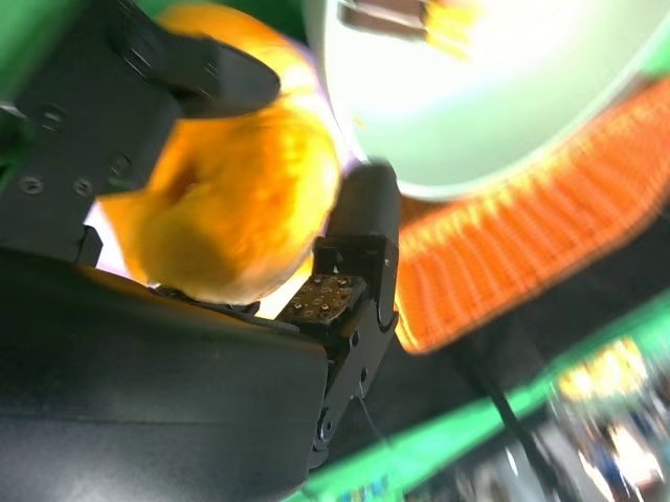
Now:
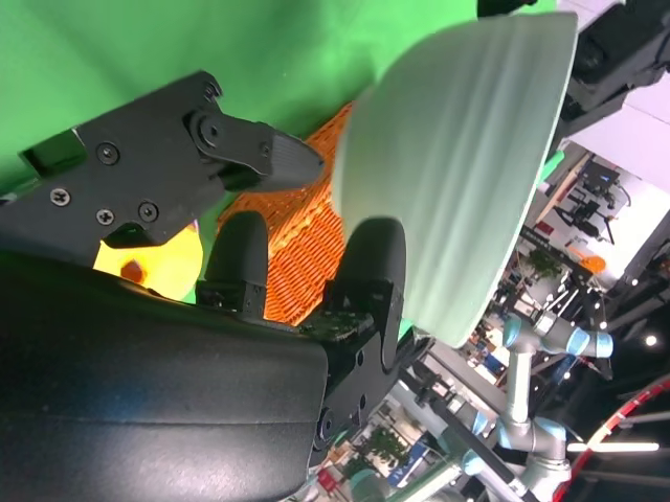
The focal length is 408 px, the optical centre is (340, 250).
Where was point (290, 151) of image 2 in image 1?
moved
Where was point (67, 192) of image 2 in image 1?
on the gripper
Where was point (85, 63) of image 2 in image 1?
out of view
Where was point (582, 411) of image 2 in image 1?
out of view
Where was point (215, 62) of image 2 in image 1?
out of view
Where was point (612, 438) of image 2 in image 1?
out of view
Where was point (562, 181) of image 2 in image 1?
out of view
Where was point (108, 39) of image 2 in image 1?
out of view
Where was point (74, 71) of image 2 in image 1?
out of view
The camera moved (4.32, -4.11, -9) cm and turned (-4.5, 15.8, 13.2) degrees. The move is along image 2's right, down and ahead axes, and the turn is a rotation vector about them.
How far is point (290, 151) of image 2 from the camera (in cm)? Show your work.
Match in image 1: it moved, so can't triangulate
Depth ~ 13.4 cm
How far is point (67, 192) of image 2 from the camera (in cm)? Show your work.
Match in image 1: it moves with the camera, so can't triangulate
Depth ~ 7.6 cm
